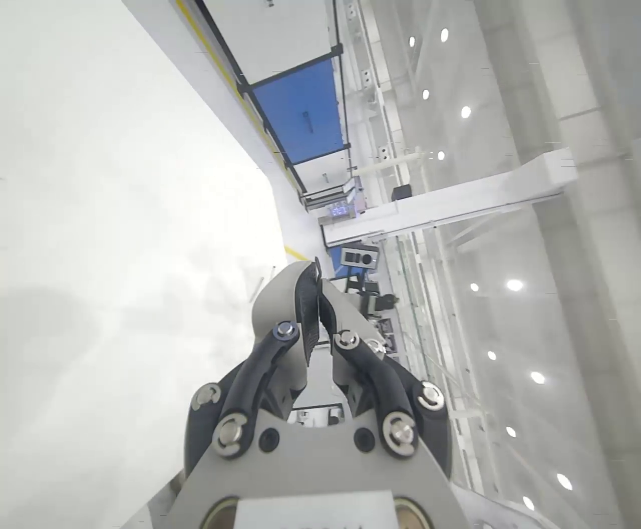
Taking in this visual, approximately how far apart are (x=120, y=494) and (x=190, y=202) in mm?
343

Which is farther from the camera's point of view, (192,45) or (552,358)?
(552,358)

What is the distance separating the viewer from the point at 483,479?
4.366 meters

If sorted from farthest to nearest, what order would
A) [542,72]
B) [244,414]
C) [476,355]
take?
[476,355], [542,72], [244,414]

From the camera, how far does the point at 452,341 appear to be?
4.928 metres

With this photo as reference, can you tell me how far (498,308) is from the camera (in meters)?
3.808

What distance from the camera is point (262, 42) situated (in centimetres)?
160.4

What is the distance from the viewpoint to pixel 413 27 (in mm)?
4296

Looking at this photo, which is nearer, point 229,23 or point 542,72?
point 229,23

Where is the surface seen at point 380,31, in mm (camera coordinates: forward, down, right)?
(4472, -5035, 1283)

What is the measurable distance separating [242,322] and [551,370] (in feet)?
14.386

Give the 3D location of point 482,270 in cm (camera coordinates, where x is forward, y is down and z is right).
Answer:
(406.1, -16.9, 297.1)

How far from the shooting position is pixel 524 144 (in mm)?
2879

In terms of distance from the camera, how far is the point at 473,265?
423.3 centimetres

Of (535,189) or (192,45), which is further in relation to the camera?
(535,189)

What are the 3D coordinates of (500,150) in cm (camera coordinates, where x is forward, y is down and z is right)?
(315.1, -183.3, 258.9)

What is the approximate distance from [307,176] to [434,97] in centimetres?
327.2

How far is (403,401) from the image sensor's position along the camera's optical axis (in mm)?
66

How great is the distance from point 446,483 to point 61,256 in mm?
279

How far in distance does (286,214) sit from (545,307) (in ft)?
11.991

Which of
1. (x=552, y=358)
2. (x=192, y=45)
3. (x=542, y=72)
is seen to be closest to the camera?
(x=192, y=45)

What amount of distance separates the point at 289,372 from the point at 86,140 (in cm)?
29.9

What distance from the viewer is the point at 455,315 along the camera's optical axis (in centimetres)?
480.6
